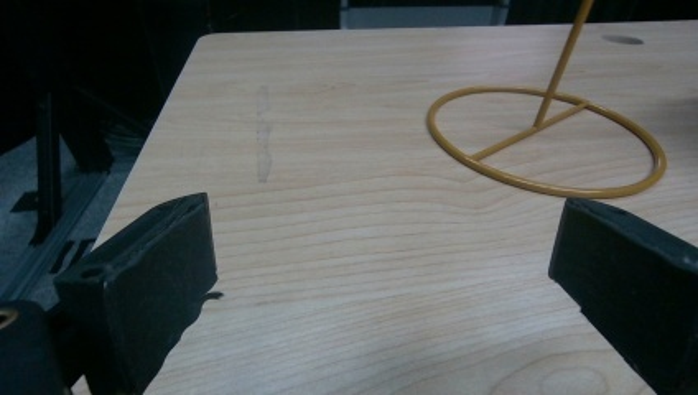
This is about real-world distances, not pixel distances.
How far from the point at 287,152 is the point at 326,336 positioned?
0.14 metres

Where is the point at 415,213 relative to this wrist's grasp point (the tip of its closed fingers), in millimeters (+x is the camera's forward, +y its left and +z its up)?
(79, -26, -1)

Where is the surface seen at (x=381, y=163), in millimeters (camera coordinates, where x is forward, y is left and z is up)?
(230, -20, 22)

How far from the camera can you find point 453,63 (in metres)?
0.39

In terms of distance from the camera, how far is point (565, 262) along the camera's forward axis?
0.09 m

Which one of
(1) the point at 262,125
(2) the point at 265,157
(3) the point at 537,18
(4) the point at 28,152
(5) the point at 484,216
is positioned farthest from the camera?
(3) the point at 537,18

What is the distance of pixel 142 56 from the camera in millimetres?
1180

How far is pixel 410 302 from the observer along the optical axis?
14.8 cm

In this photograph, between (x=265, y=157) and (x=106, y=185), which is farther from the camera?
(x=106, y=185)

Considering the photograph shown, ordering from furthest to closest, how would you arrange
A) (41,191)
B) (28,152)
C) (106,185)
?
(28,152) → (106,185) → (41,191)

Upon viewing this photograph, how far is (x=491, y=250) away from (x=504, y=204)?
0.04m

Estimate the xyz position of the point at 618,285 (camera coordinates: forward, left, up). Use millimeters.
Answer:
(75, -57, -19)

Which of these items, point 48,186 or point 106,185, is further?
point 106,185

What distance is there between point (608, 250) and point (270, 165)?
7.34 inches

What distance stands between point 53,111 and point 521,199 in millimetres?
1314

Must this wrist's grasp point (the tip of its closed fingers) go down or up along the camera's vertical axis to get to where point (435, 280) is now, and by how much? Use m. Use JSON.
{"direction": "down", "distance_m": 0.029}

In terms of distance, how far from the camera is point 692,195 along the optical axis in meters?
0.21

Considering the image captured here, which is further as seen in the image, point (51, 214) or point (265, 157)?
point (51, 214)

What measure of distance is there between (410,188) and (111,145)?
1.45 m

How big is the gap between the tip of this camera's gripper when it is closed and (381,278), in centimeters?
5.3

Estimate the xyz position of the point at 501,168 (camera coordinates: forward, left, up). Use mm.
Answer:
(227, -97, 19)

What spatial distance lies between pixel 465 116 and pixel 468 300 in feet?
0.58

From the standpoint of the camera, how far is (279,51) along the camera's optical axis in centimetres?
41.4

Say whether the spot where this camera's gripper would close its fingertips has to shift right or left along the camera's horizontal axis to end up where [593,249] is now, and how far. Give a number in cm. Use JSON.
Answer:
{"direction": "right", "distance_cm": 4.6}

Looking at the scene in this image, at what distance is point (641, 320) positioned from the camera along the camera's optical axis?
7.0 cm

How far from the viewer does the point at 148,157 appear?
0.23 m

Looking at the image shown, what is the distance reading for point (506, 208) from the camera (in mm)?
197
